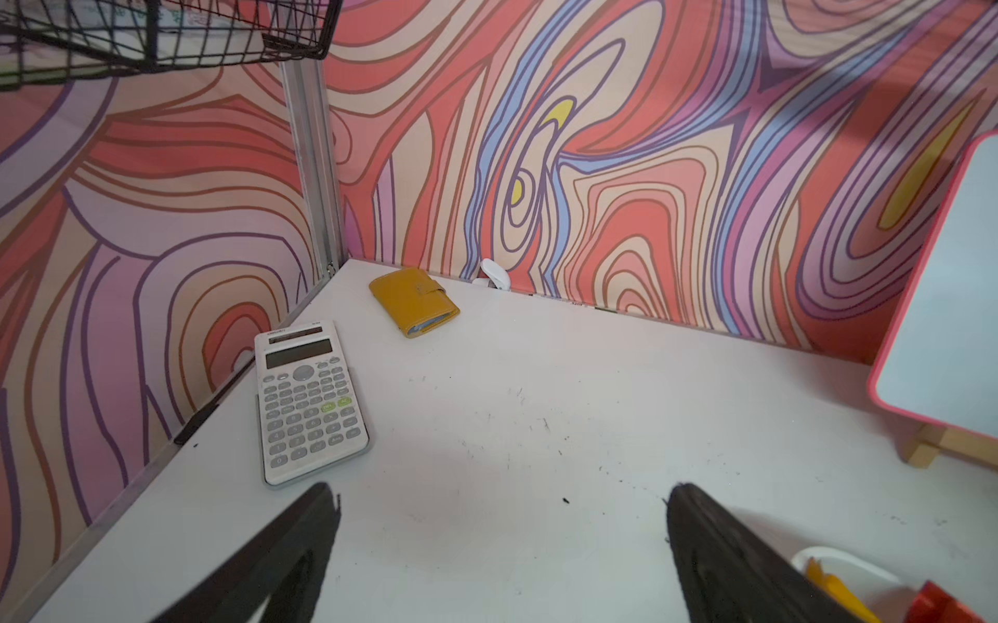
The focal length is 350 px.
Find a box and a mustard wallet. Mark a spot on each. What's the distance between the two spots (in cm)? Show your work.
Box: at (843, 563), depth ~ 29.8 cm
Mustard wallet: at (412, 301), depth ~ 45.5 cm
Difference in the image plane ~ 46.0 cm
Depth difference = 45.5 - 29.8 = 15.7 cm
Distance = sqrt(difference in the image plane**2 + depth difference**2) = sqrt(46.0**2 + 15.7**2) = 48.6 cm
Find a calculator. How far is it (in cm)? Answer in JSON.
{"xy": [307, 402], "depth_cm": 32.7}
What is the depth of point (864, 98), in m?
0.39
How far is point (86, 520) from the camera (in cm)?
25.9
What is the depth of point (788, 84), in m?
0.39
